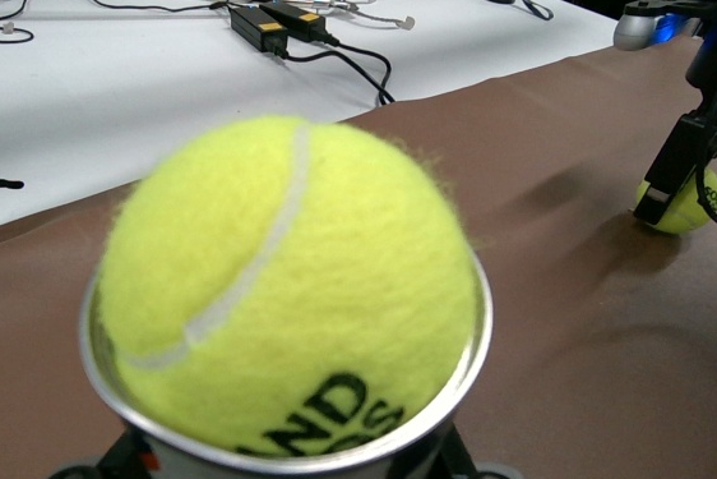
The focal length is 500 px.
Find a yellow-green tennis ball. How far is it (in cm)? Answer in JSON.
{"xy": [286, 279], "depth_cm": 7.9}
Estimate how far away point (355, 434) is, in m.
0.09
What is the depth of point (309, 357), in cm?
8.0
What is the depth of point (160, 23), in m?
0.75
